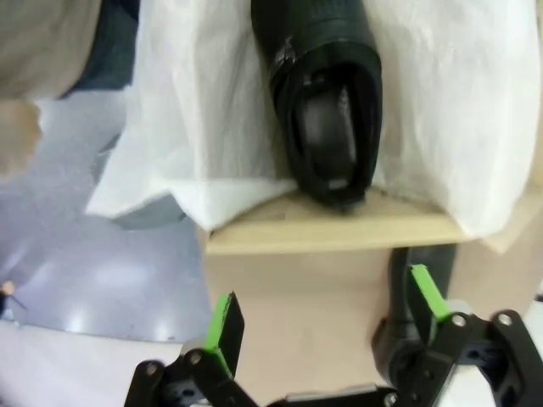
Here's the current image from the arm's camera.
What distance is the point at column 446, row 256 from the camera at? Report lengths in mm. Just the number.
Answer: 317
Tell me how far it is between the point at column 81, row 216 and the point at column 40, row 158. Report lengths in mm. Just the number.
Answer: 361
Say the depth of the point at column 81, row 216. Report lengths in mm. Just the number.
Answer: 1300
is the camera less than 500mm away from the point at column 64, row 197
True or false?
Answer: False.
